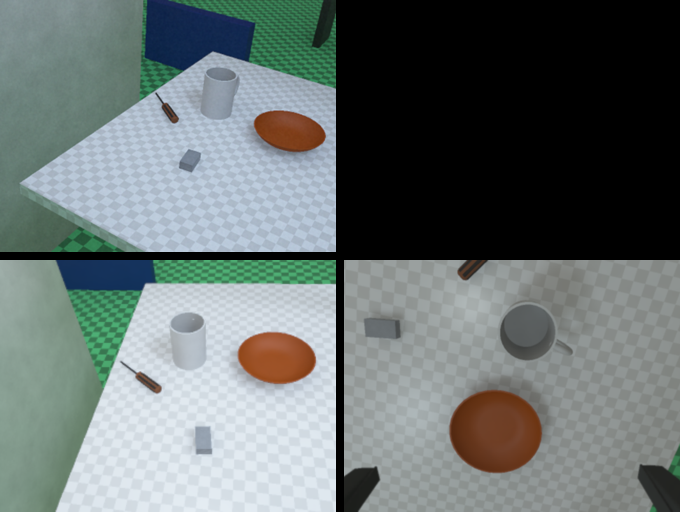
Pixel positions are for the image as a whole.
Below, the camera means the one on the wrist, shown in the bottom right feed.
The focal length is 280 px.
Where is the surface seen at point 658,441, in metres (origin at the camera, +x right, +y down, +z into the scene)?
(0.272, 0.102, 0.517)

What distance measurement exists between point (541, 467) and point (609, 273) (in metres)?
0.361

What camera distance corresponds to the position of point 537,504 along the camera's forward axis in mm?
569

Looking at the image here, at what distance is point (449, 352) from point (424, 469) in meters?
0.241

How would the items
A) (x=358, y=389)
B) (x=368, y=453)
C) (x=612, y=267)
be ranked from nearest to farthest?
(x=612, y=267), (x=358, y=389), (x=368, y=453)

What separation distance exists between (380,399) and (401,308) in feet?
0.548

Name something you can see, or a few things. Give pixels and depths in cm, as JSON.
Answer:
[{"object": "bowl", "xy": [495, 431], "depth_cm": 51.6}, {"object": "block", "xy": [382, 328], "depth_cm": 44.9}, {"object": "mug", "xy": [530, 332], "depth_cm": 45.8}]

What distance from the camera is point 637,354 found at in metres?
0.468

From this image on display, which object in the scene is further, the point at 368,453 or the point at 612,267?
the point at 368,453

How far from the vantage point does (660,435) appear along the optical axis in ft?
1.684

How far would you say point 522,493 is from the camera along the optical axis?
1.843 ft

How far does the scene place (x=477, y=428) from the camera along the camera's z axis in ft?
1.689

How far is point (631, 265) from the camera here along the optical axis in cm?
42.6

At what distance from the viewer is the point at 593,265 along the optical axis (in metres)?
0.427

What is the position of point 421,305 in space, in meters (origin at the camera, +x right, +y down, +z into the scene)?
(-0.145, -0.128, 0.454)

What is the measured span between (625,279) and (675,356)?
15.5cm

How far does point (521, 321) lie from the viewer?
45.3 cm

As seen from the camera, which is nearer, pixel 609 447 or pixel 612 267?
pixel 612 267
